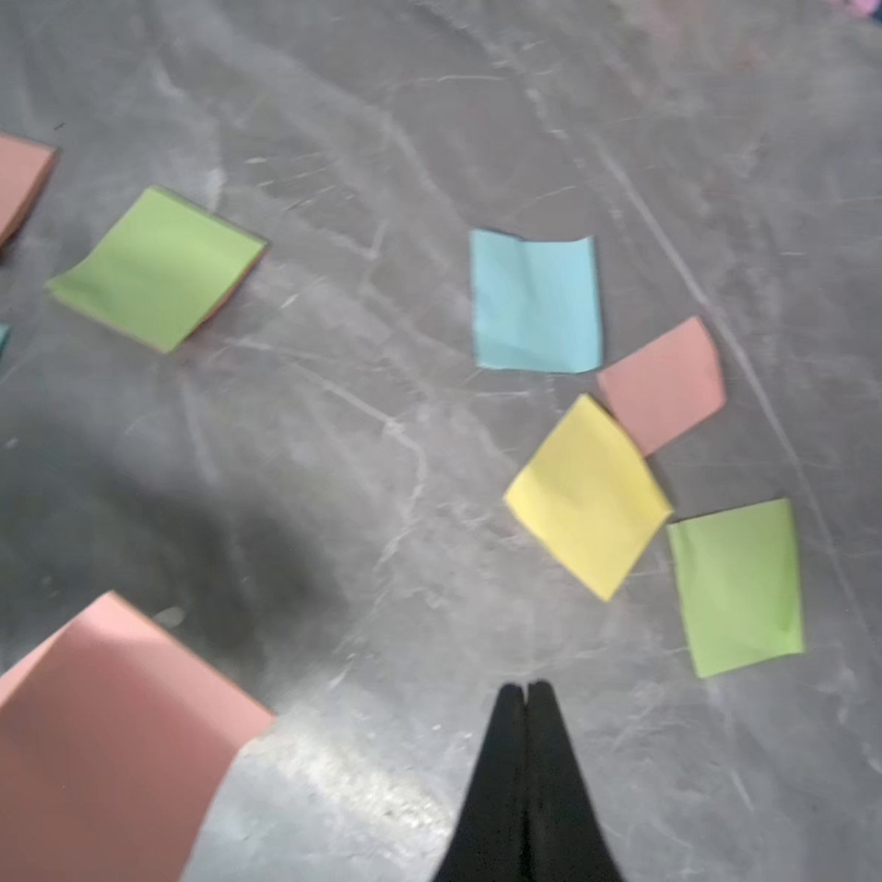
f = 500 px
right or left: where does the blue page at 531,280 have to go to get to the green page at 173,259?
left

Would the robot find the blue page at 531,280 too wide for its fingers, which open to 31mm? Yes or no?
yes

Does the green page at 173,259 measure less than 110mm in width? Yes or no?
yes

